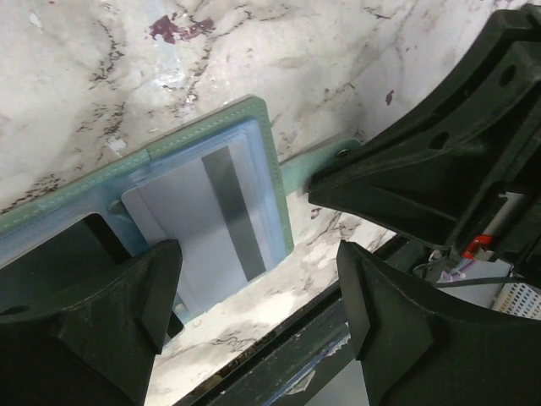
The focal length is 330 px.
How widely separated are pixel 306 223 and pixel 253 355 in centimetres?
11.9

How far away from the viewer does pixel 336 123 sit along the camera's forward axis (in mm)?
197

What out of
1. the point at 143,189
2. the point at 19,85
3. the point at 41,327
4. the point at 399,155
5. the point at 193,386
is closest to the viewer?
the point at 41,327

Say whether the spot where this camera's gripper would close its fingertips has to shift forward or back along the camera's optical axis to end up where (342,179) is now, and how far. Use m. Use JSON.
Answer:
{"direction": "forward", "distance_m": 0.030}

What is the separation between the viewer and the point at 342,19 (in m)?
0.167

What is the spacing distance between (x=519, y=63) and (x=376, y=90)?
3.95 inches

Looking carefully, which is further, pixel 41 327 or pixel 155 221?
pixel 155 221

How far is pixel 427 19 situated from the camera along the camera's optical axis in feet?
0.681

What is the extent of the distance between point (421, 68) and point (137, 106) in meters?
0.192

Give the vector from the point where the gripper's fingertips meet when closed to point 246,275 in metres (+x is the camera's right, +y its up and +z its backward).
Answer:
(-0.009, -0.020, -0.041)

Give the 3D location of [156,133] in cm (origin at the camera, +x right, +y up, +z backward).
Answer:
(-4.7, 3.0, -13.4)

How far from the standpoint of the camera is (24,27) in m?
0.097

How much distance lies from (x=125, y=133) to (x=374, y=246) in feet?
0.770

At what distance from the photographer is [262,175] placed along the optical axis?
16.7cm

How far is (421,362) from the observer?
0.229ft

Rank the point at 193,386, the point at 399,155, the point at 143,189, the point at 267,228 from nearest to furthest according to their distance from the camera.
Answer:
the point at 143,189
the point at 399,155
the point at 267,228
the point at 193,386

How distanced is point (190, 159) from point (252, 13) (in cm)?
6.6

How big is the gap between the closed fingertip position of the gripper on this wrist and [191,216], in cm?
3.4

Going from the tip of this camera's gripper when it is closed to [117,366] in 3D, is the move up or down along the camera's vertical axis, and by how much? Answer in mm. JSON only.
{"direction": "down", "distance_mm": 25}

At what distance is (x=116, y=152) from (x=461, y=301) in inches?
4.91

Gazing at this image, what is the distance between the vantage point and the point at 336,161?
0.195m

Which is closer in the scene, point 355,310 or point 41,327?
point 41,327

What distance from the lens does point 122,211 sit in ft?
0.441

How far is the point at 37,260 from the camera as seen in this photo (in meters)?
0.120

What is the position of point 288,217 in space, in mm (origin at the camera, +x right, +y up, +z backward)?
(9, -6, -200)

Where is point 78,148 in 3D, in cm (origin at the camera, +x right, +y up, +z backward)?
(-7.1, 2.1, -11.9)

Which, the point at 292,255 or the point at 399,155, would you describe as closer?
the point at 399,155
